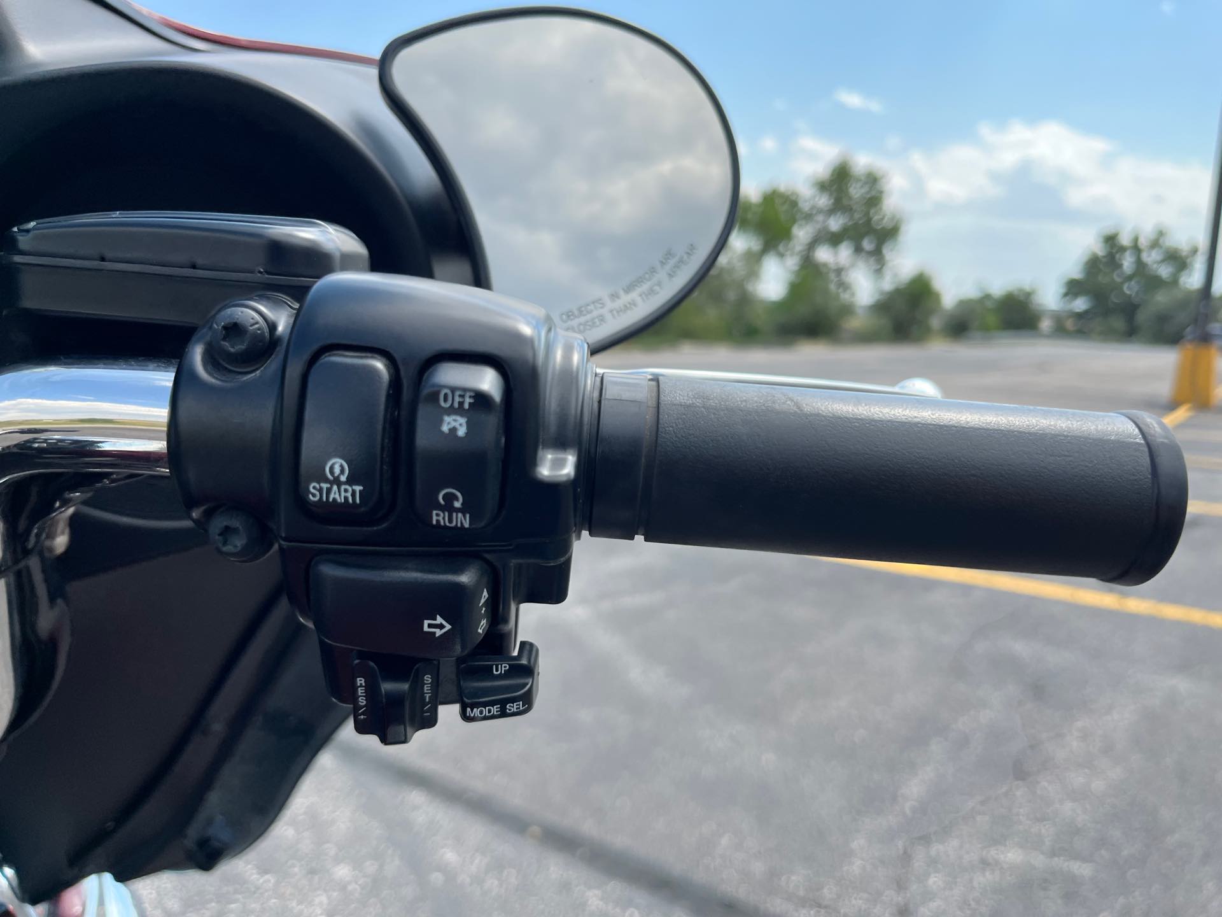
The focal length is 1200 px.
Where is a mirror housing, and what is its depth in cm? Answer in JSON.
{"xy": [572, 159], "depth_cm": 36.9}
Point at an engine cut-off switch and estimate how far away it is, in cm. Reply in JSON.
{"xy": [459, 445], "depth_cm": 23.4}
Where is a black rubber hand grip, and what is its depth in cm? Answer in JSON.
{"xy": [885, 479], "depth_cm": 25.9}
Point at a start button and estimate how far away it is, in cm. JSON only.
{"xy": [346, 437], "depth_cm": 23.4}
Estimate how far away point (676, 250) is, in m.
0.386
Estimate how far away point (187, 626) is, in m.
0.364
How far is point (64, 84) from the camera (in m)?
0.293
